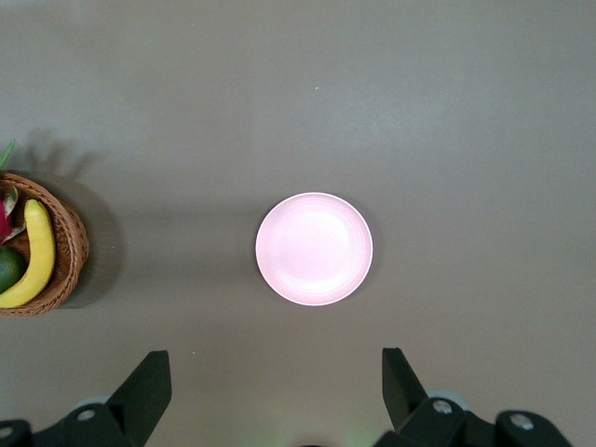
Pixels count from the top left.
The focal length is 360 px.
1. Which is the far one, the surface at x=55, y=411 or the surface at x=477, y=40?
The surface at x=55, y=411.
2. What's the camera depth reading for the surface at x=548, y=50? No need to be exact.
22 inches.
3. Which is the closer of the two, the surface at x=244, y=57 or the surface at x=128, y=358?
The surface at x=244, y=57.
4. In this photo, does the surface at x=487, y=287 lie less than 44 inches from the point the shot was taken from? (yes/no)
Yes.
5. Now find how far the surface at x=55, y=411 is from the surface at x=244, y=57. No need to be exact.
31 inches.
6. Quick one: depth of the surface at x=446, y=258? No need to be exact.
24 inches.
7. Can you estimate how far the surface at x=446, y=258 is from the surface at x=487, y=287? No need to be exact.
4 inches.
